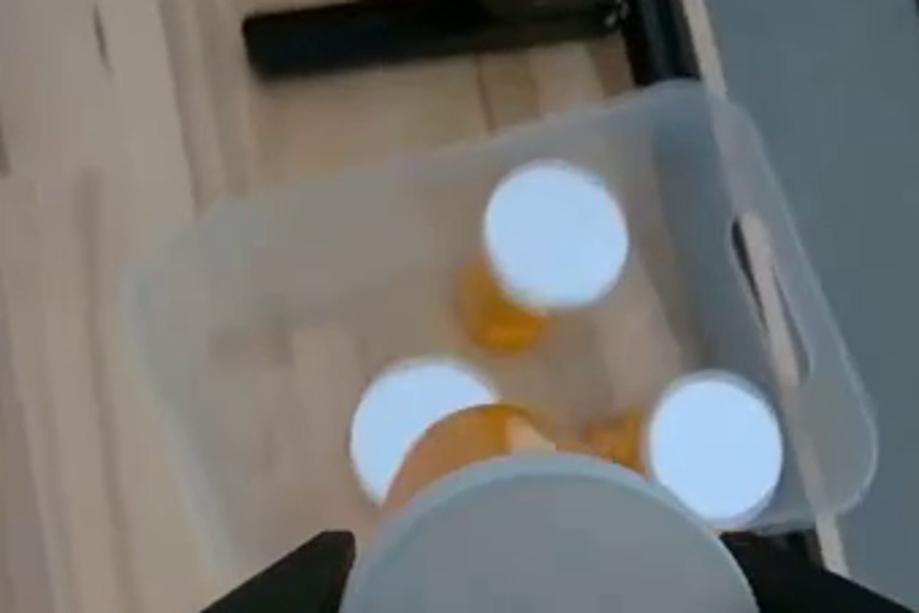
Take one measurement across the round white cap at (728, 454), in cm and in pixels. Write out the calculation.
True size ≈ 4.4 cm
Opposite edges: (663, 399), (773, 491)
Apparent size = sqrt((773 - 663)^2 + (491 - 399)^2) = 143 px
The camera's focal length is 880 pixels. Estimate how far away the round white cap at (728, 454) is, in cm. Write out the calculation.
Distance = focal length * true size / apparent size = 880 * 4.4 / 143 = 27.1 cm
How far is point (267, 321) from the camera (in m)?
0.313
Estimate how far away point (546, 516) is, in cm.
8.5
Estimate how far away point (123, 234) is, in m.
0.307
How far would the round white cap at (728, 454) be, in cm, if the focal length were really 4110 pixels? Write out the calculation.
Distance = focal length * true size / apparent size = 4110 * 4.4 / 143 = 126.5 cm
